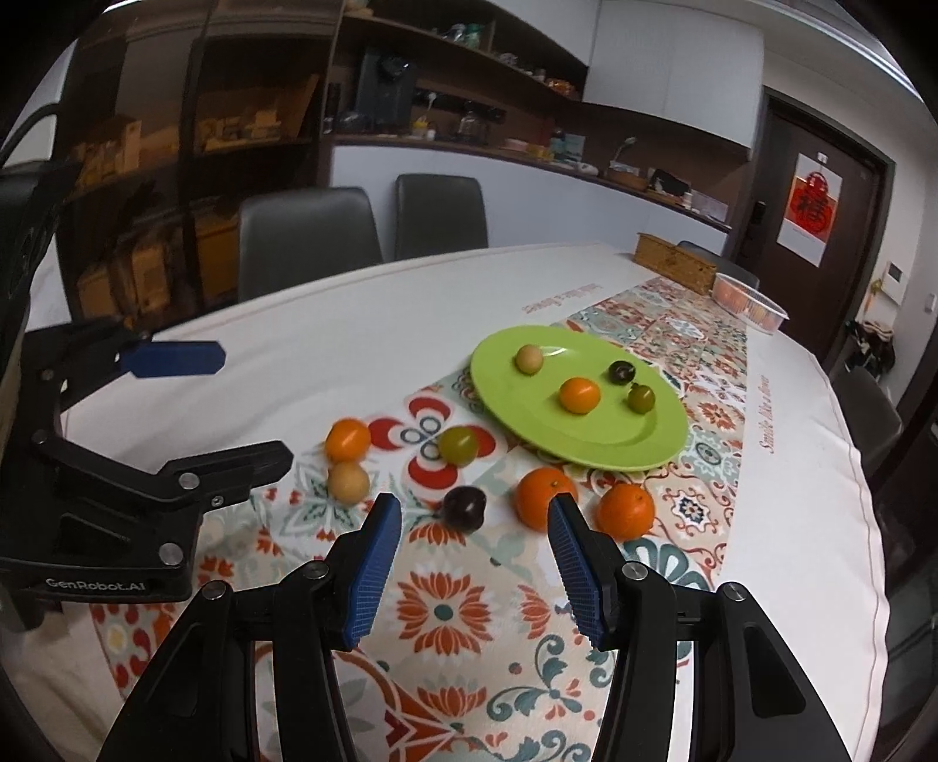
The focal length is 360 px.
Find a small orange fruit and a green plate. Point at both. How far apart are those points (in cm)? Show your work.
Small orange fruit: at (578, 395), depth ≈ 31.1 cm
Green plate: at (614, 438), depth ≈ 30.2 cm
Gap in the image plane ≈ 4.9 cm
Depth gap = 31.1 - 30.2 = 0.9 cm
Straight-line distance = sqrt(gap in the image plane^2 + depth gap^2) = sqrt(4.9^2 + 0.9^2) = 5.0 cm
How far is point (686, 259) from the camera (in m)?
0.879
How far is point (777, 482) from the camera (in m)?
0.290
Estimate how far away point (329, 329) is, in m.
0.389
